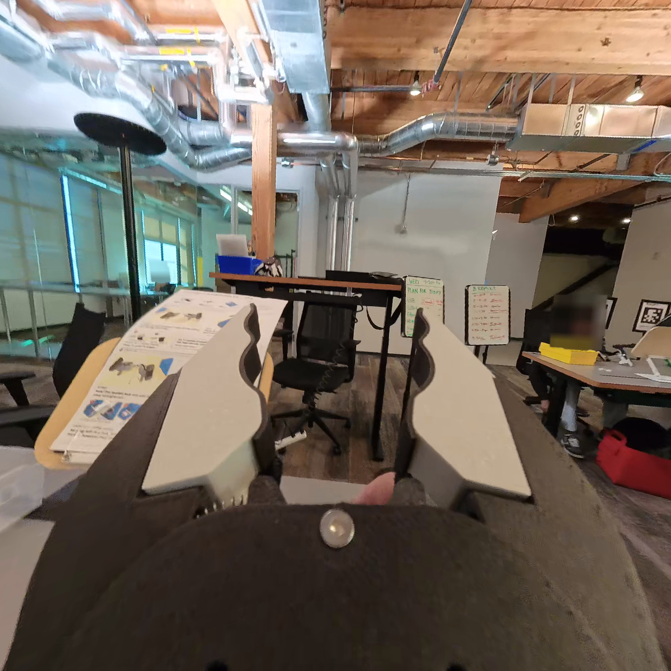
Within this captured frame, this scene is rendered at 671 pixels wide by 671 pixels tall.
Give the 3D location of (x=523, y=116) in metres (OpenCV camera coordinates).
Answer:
(1.725, -2.008, 2.586)

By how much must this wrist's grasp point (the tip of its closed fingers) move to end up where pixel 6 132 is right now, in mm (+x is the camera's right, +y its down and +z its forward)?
(-3200, -1957, 2588)

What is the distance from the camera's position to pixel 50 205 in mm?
4812

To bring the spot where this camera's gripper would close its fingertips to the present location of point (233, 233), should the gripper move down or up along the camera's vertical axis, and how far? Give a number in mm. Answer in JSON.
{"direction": "up", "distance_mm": 1429}

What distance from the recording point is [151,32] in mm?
2213

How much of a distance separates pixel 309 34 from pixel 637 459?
3.279m

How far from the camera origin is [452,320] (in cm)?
453.5

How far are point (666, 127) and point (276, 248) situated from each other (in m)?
4.194

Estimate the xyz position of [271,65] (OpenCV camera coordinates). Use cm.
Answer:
(-51.7, -217.8, 227.2)

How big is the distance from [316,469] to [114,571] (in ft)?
6.337

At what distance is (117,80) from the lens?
232.2 centimetres

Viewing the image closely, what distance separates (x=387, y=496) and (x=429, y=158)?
13.909 feet

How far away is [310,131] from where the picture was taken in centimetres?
282.0

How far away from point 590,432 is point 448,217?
3.280 m

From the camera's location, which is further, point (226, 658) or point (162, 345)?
point (162, 345)

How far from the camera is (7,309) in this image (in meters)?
4.004

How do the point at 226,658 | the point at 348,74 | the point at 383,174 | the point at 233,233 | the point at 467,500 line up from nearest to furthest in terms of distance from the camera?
the point at 226,658
the point at 467,500
the point at 348,74
the point at 233,233
the point at 383,174

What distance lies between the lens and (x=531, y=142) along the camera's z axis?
2.715 m

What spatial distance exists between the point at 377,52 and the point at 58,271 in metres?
5.886

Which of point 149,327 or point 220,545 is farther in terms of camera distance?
point 149,327

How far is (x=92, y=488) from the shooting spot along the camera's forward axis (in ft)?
0.193

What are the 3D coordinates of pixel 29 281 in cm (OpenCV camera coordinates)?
(-467.8, -81.9, 429.9)

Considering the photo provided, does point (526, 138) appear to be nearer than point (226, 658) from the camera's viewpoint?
No

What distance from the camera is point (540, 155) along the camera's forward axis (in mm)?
3533

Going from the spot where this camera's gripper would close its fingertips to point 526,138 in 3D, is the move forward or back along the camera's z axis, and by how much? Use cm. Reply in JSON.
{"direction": "forward", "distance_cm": 250.6}

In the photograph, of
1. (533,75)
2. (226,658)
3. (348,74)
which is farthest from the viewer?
(348,74)

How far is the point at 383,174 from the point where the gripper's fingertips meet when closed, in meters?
4.829
